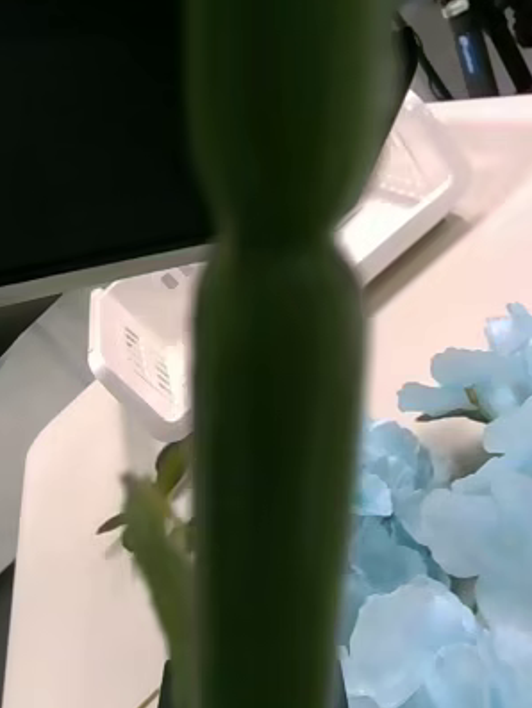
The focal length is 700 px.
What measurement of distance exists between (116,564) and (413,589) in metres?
0.412

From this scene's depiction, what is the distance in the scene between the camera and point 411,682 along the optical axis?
0.638 feet

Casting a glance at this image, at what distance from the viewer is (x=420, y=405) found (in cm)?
33.0

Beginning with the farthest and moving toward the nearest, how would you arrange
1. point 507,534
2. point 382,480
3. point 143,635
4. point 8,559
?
point 8,559 → point 143,635 → point 382,480 → point 507,534

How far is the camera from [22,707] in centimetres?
53.1

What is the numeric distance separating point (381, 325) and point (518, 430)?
341 mm

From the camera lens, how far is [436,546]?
263 mm

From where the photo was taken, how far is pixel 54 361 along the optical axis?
7.991ft

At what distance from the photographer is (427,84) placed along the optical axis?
8.046 feet

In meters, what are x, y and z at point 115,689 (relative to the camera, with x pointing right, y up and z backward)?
(-0.101, -0.223, -0.473)

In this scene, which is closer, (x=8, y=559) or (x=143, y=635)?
(x=143, y=635)

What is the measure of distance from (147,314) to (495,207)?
41.7 cm

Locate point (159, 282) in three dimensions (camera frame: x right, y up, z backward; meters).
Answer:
(-0.128, 0.087, -0.839)

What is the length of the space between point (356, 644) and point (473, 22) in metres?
1.052

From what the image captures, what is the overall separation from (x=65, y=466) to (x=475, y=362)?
63.7cm

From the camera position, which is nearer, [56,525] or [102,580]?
[102,580]

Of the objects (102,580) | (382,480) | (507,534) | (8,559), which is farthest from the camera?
(8,559)

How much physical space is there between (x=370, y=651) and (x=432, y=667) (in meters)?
0.019

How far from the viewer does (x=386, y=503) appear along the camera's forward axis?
1.106ft

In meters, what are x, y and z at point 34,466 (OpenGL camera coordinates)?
(-0.302, -0.146, -0.913)

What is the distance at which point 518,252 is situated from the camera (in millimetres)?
529

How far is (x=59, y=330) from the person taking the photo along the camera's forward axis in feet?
7.921

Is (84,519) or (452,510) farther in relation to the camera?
(84,519)
